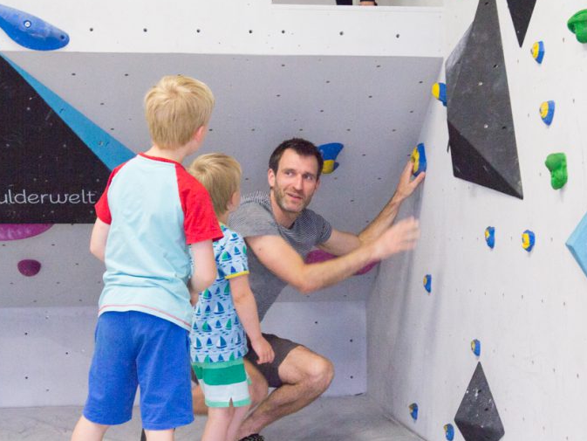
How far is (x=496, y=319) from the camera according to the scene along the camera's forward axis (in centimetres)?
213

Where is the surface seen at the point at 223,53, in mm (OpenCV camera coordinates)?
(-192, -461, 2473)

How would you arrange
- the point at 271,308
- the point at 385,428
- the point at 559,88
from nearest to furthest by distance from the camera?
the point at 559,88, the point at 385,428, the point at 271,308

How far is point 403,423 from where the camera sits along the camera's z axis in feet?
9.83

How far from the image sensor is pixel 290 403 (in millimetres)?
2621

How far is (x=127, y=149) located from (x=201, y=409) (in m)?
0.85

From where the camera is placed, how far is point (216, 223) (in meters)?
1.85

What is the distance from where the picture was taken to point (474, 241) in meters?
2.28

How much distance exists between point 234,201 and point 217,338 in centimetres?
34

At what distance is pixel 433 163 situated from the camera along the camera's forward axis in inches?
104

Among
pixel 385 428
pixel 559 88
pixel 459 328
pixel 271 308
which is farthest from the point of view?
pixel 271 308

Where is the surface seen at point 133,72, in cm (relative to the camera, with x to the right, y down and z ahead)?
(-45, -42, 253)

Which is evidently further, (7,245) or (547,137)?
(7,245)

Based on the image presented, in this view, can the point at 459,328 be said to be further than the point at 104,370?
Yes

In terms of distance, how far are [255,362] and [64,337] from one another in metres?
1.17

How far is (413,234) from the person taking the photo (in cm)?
253

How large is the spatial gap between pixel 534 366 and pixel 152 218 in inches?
34.7

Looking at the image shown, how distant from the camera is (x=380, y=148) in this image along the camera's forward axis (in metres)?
2.90

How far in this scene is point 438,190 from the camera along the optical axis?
101 inches

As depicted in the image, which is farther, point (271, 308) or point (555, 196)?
point (271, 308)

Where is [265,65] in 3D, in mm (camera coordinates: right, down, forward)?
(-79, -439, 2535)

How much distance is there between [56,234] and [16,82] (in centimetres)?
75

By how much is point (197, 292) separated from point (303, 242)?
2.64 ft
